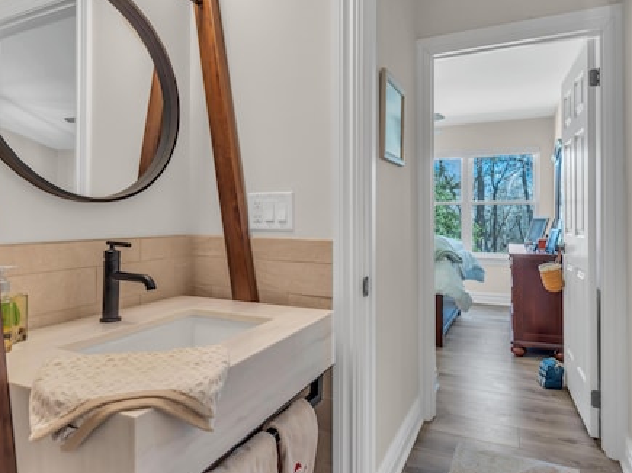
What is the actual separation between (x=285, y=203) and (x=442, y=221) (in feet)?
16.9

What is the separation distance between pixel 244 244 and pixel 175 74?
2.03 feet

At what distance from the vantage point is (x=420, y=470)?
201cm

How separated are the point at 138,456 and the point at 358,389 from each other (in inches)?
30.4

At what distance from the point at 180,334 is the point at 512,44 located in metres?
2.13

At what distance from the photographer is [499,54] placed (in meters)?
3.37

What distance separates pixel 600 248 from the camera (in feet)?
6.86

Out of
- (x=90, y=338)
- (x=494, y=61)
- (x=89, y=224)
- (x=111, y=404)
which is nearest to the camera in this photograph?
(x=111, y=404)

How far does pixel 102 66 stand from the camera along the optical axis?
1185 millimetres

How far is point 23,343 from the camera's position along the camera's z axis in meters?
0.91

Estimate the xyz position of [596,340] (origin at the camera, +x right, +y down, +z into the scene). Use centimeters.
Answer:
(140, 51, 218)

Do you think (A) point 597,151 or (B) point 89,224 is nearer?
(B) point 89,224

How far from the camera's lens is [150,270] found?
1.33 metres

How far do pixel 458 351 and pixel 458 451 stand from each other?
161cm

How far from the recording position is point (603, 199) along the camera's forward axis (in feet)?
6.68

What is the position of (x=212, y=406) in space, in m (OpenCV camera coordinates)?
(-0.16, 0.26, 0.66)

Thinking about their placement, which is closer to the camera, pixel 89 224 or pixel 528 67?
pixel 89 224

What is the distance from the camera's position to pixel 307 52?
4.15 ft

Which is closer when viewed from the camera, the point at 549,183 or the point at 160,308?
the point at 160,308

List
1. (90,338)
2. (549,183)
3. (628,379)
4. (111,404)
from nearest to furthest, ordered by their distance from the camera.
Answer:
(111,404) → (90,338) → (628,379) → (549,183)

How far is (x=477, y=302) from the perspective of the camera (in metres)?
5.68

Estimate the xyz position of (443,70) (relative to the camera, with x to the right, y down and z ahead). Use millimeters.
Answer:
(1141, -1492, 3731)

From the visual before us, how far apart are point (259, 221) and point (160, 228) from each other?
1.06ft
